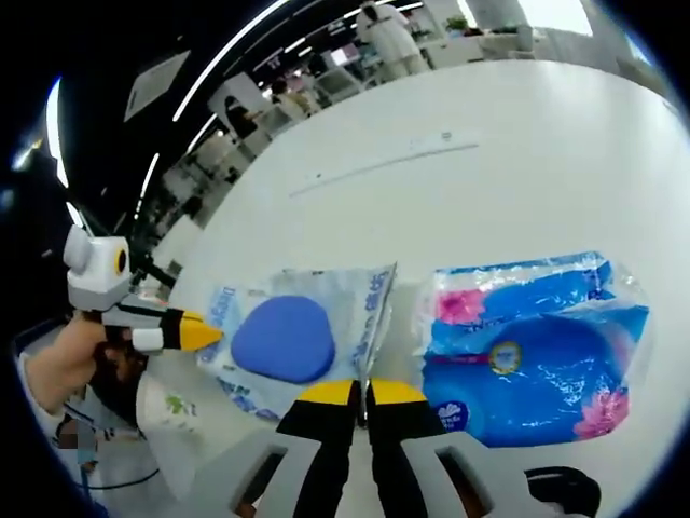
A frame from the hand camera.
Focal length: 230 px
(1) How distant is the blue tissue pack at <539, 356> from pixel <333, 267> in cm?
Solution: 17.6 centimeters
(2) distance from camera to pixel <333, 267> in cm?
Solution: Maybe 20.8 centimeters.
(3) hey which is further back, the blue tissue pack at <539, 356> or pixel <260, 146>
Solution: Pixel <260, 146>, I'd say.
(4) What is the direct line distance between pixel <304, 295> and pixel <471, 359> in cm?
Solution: It comes to 13.4 centimeters.
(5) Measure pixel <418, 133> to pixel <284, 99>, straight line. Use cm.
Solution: Straight line: 255.4 centimeters.
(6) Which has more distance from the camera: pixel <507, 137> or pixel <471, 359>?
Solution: I'd go with pixel <507, 137>.
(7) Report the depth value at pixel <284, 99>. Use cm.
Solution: I'd say 193.7 centimeters.
